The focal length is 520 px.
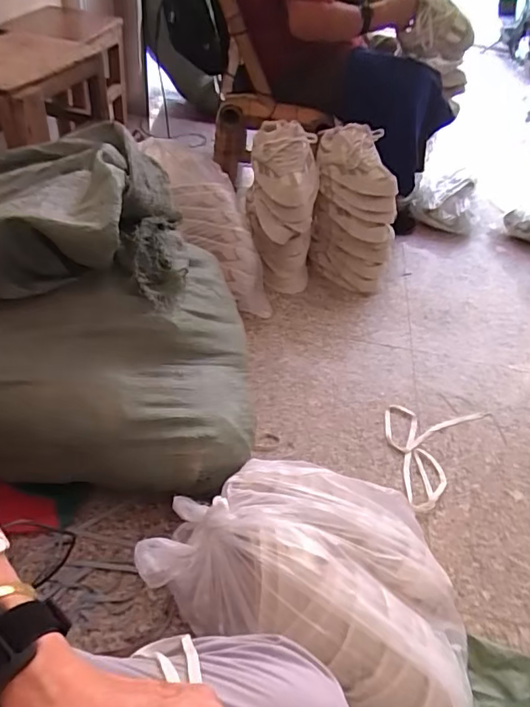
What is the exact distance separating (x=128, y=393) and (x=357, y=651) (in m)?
0.437

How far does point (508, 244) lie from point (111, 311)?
1.450 meters

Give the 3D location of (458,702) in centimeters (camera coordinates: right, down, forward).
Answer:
(22.7, 41.1, 61.0)

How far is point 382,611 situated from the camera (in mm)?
622

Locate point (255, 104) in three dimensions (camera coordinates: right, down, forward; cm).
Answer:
(-2.7, -69.0, 143.4)

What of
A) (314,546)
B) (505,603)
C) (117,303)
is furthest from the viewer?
(505,603)

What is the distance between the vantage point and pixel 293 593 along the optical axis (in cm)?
62.0

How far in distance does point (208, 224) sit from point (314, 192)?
29.7 centimetres

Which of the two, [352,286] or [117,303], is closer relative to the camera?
[117,303]

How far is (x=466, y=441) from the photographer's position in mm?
1075

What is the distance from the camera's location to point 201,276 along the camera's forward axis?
899 mm

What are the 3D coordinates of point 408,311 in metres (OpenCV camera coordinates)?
(0.382, -0.111, 1.379)

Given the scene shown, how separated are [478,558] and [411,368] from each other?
45.7 centimetres

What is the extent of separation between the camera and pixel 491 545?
909 millimetres

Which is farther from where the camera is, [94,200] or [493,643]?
[493,643]

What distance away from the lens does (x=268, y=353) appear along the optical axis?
120.2 cm

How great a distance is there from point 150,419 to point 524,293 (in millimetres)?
1252

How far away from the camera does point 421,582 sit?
71.5cm

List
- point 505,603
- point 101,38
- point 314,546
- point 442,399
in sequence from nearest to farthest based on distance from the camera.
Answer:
point 314,546, point 505,603, point 442,399, point 101,38

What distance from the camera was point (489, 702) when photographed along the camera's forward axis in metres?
0.724

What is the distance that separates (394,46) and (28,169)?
4.219 feet

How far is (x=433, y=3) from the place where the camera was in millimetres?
1449

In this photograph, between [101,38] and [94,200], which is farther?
[101,38]
